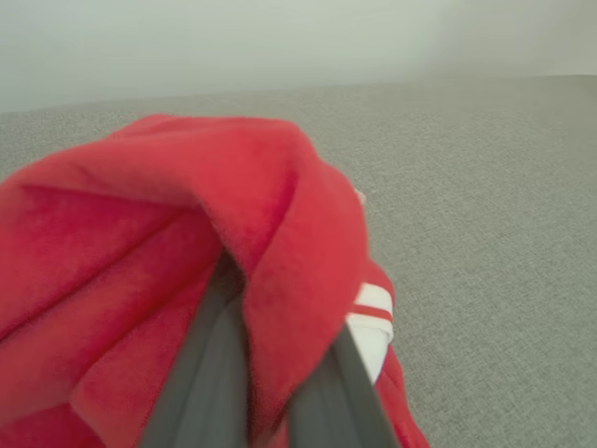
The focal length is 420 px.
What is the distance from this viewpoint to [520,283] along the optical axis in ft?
0.916

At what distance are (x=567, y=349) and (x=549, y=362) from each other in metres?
0.018

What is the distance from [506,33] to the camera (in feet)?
2.980

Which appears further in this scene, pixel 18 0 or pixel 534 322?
pixel 18 0

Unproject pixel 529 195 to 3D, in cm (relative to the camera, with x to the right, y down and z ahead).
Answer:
(17.6, -2.2, 34.4)

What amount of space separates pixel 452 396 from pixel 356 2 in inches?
24.42

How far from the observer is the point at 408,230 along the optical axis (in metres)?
0.288

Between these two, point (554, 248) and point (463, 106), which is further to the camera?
point (463, 106)

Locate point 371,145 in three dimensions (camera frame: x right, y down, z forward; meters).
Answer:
(0.057, -0.062, 0.342)

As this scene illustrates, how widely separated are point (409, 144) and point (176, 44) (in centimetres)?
38.4

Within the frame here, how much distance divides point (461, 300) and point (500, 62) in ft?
2.937

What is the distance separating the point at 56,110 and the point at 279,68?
17.55 inches

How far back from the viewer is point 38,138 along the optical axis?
11.02 inches

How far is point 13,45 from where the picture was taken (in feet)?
1.484

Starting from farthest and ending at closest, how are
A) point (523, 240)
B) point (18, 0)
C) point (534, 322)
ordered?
point (18, 0) → point (523, 240) → point (534, 322)

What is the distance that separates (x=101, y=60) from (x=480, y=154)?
1.553 ft

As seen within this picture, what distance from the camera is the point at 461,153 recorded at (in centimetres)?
36.2

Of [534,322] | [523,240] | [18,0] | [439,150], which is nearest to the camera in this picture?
[534,322]

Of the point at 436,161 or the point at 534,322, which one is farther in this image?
the point at 436,161

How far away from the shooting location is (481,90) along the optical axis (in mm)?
447

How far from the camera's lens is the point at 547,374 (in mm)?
241

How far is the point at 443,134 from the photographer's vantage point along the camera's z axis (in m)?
0.373

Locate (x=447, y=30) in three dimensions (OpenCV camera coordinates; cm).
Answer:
(28.4, -36.9, 81.6)
